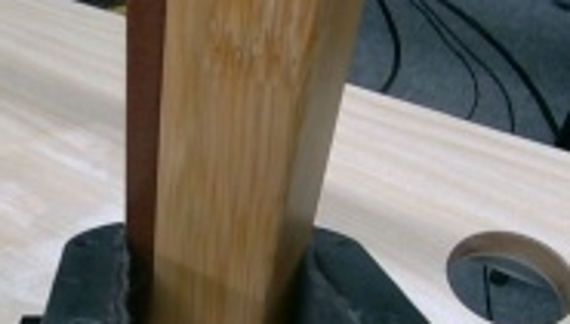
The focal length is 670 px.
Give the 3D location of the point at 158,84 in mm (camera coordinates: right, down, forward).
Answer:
(-15, -9, 77)

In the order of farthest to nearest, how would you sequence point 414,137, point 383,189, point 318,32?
point 414,137
point 383,189
point 318,32

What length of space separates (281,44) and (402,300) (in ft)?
0.112

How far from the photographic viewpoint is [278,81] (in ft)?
0.234

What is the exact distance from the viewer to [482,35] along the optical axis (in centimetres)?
149.6

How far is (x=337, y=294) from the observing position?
0.272 feet

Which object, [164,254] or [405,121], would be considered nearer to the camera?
[164,254]

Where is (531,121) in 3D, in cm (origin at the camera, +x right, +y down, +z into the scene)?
(42.7, -6.6, 131.7)

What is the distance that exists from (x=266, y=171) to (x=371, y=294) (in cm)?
2.0

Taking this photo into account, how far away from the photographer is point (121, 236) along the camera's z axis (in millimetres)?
92

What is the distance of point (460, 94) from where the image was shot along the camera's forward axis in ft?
4.497

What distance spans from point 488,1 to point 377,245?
138.1 cm

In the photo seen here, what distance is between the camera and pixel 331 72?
0.075 meters

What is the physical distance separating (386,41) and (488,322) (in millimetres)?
1249

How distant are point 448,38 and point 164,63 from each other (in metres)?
1.472

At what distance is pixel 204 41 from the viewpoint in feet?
0.238

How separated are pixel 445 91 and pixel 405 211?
3.572 ft

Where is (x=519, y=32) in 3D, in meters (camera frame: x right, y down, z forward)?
(0.457, -0.254, 1.506)

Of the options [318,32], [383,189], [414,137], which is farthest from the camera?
[414,137]

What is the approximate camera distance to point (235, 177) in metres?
0.078

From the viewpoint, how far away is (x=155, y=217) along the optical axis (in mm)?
86

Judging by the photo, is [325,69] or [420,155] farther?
[420,155]

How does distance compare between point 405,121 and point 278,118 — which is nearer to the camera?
point 278,118
